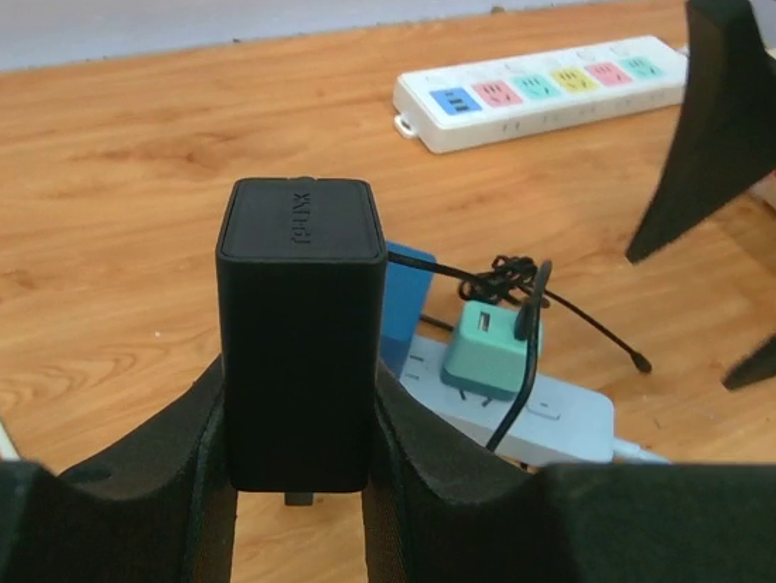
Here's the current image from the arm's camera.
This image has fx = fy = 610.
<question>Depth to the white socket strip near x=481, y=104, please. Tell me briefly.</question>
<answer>That's 50.7 cm.</answer>
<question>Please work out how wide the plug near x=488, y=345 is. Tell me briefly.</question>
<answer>The plug near x=488, y=345: about 3.7 cm.</answer>
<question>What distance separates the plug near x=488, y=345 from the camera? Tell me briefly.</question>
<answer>I'd say 29.4 cm.</answer>
